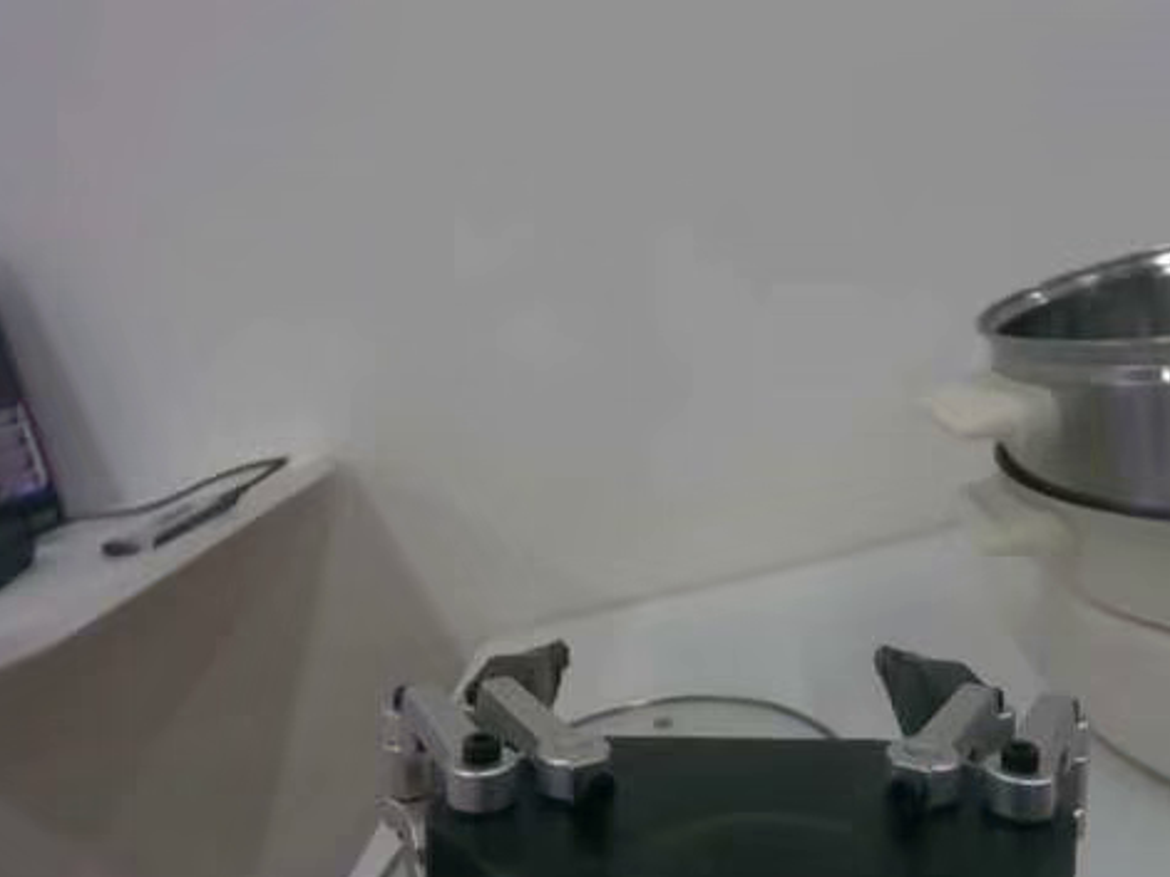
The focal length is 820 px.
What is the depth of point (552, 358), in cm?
69.7
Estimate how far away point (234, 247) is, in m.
0.68
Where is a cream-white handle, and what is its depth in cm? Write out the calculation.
Pixel: (1009, 527)
Endpoints: (990, 555), (1024, 503)
Size in pixels = √((1024 − 990)² + (555 − 503)²) = 62 px
True size ≈ 3.2 cm
Depth = focal length × true size / size in pixels = 820 × 3.2 / 62 = 42.3 cm
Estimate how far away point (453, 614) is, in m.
0.76
